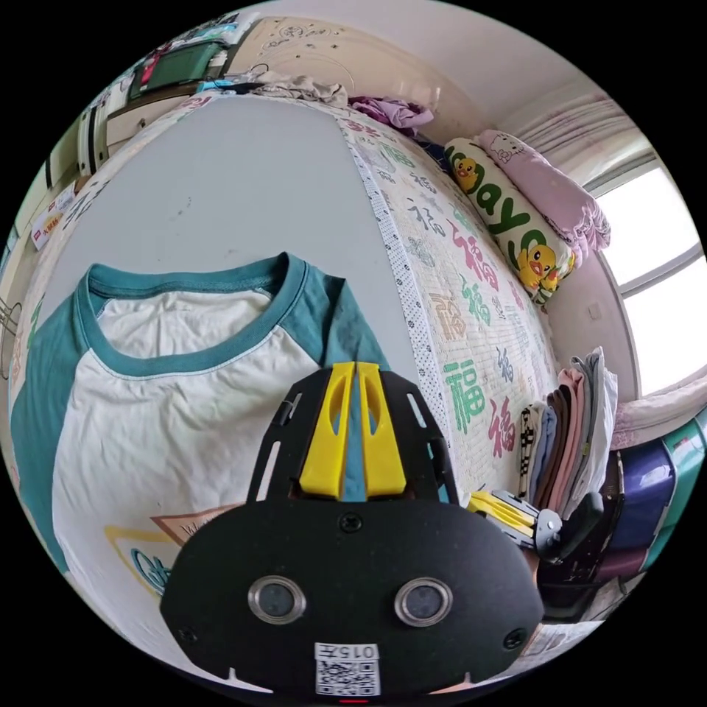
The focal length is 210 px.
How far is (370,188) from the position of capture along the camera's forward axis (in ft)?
1.003

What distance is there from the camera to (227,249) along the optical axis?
151mm

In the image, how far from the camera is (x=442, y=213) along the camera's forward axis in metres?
0.457

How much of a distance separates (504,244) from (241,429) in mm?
1067

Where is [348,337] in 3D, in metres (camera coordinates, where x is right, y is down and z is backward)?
(-0.007, -0.020, -0.180)

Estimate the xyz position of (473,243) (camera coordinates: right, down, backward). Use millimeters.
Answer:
(348, -347, -499)

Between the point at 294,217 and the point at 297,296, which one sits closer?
the point at 297,296

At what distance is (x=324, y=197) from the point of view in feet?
0.762

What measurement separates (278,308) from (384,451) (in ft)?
0.442

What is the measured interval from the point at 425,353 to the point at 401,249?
0.167 metres

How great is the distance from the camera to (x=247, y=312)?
149mm

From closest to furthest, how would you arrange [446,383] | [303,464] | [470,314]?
[303,464]
[446,383]
[470,314]

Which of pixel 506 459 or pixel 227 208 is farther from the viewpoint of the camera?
pixel 506 459

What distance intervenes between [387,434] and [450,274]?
0.365 metres

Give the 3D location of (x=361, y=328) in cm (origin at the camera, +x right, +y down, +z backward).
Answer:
(0.4, -2.9, -18.8)

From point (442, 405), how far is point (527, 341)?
0.524 meters

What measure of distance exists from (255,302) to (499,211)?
103.0 cm

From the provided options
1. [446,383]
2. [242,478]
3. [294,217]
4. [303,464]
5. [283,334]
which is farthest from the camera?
[446,383]

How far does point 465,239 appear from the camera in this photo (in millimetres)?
464

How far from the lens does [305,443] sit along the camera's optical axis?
0.241 ft

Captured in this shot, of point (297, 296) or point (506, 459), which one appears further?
point (506, 459)

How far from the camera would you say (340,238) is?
0.730ft

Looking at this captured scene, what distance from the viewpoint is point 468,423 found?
10.26 inches
